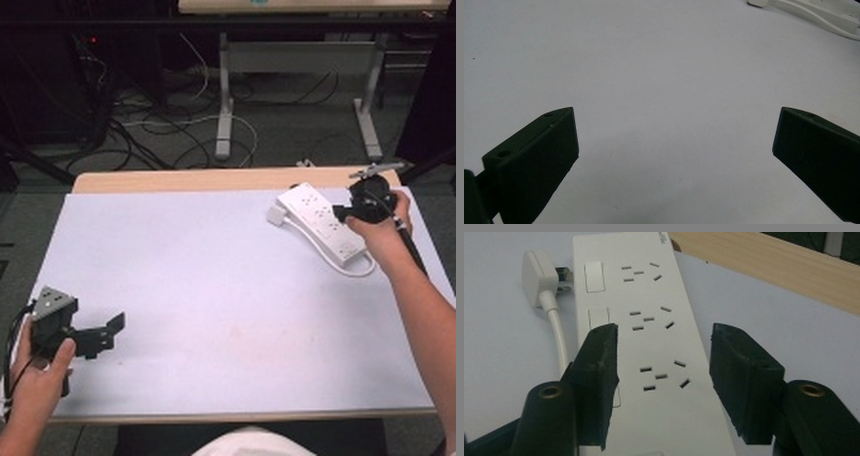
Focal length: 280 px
Q1. What's the depth of the long white plastic power strip at (652, 361) in this frame (cm)?
A1. 18.5 centimetres

Q2. How far is the long white plastic power strip at (652, 361) away from the spot at pixel (685, 275) (cm)?
A2. 10.6 centimetres

Q3. Say which is nearer to the lens: the spot at pixel (483, 326) or the spot at pixel (833, 268).
A3. the spot at pixel (483, 326)

Q4. Tell me the distance from the viewpoint to the spot at pixel (685, 275). (Unit: cm)
A4. 25.4 centimetres

Q5. Check if the spot at pixel (765, 371) is closer to camera than the spot at pixel (689, 271).
A5. yep

Q6. Compute the norm of the vector from the spot at pixel (833, 268) to the spot at pixel (577, 261). (Unit: cm)
A6. 28.1 centimetres

Q7. How much distance separates the camera from the spot at pixel (490, 452) (cm)?
A7. 6.1 centimetres

